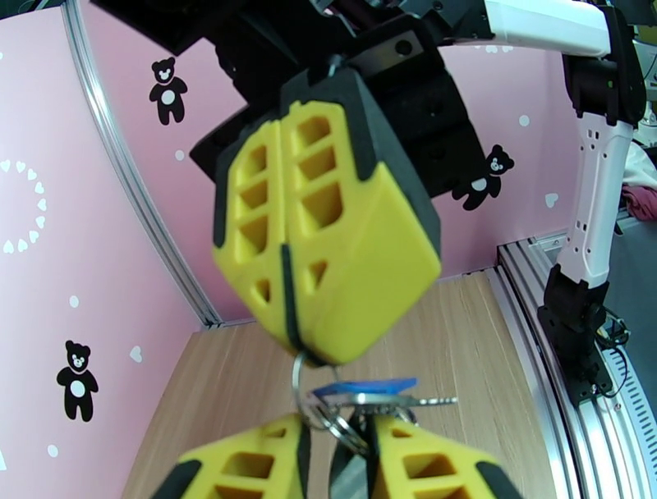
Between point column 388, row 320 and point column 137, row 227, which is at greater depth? Point column 137, row 227 is the more distant one.
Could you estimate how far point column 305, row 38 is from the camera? Point column 305, row 38 sits about 102 millimeters away.
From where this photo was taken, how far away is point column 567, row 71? 258 millimeters.
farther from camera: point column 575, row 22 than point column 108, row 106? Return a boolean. False
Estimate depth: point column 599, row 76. Around 221 millimeters.
